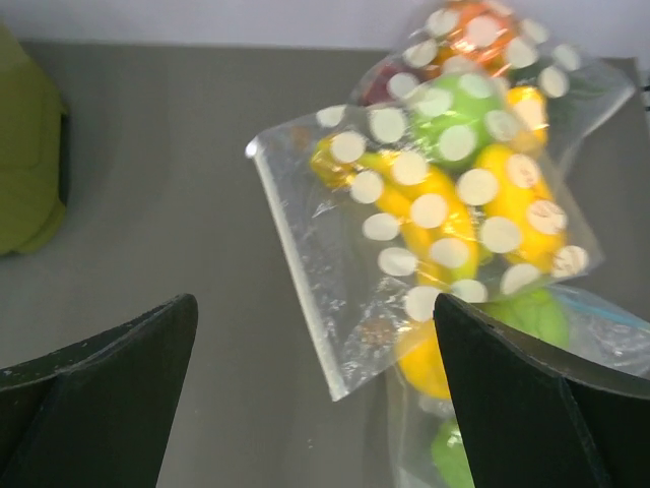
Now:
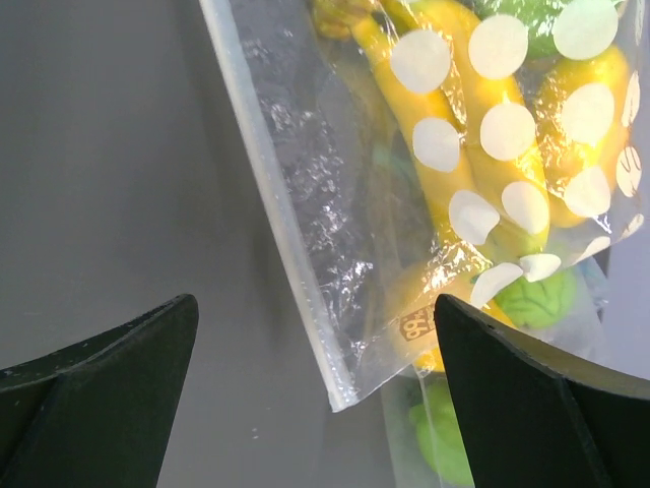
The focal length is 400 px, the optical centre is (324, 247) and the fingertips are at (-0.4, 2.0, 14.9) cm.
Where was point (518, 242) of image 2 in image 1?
[446, 275]
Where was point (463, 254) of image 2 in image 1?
[396, 284]
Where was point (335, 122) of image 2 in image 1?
[332, 230]
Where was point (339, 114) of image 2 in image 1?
[335, 226]
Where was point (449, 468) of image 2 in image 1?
[458, 477]
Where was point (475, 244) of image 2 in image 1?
[403, 277]
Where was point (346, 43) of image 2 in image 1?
[342, 189]
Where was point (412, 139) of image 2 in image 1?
[364, 227]
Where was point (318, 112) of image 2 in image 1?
[321, 226]
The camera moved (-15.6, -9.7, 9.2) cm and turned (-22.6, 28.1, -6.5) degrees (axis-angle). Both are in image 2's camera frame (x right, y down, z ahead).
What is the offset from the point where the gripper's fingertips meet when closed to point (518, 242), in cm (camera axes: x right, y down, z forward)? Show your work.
Same point in image 1: (446, 275)
Lens distortion: small
Corrected for the turn = (446, 275) rotated by (22.6, -28.1, 6.5) degrees = (249, 113)
Disparity in x = 249 - 518 = -269 px
Pixels from centre = 249 - 324 = -75 px
Depth = (focal length × move right - pixels from centre × move ahead) / disparity = (400 × (-15.6) - (-75) × 9.2) / (-269) = (-6240 - (-690)) / (-269) = -5550 / (-269) = 20.6 cm
Right of the camera = (x - centre x) × depth / focal length = (518 - 324) × 20.6 / 400 = 10.0 cm
Down from the camera = (y - centre y) × depth / focal length = (242 - 247) × 20.6 / 400 = -0.3 cm
Offset = (right, down, depth) - fingertips = (10.0, -0.3, 20.6) - (-0.4, 2.0, 14.9) = (10.4, -2.3, 5.7) cm
Would closing now pinch that exact spot? no
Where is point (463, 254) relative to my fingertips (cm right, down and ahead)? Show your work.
Same point in image 1: (396, 284)
Lens distortion: small
Corrected for the turn = (396, 284) rotated by (22.6, -28.1, 6.5) degrees = (196, 114)
Disparity in x = 196 - 463 = -267 px
Pixels from centre = 196 - 324 = -128 px
Depth = (focal length × move right - pixels from centre × move ahead) / disparity = (400 × (-15.6) - (-128) × 9.2) / (-267) = (-6240 - (-1177.6)) / (-267) = -5062.4 / (-267) = 19.0 cm
Right of the camera = (x - centre x) × depth / focal length = (463 - 324) × 19.0 / 400 = 6.6 cm
Down from the camera = (y - centre y) × depth / focal length = (254 - 247) × 19.0 / 400 = 0.3 cm
Offset = (right, down, depth) - fingertips = (6.6, 0.3, 19.0) - (-0.4, 2.0, 14.9) = (7.0, -1.7, 4.1) cm
Would closing now pinch that exact spot? no
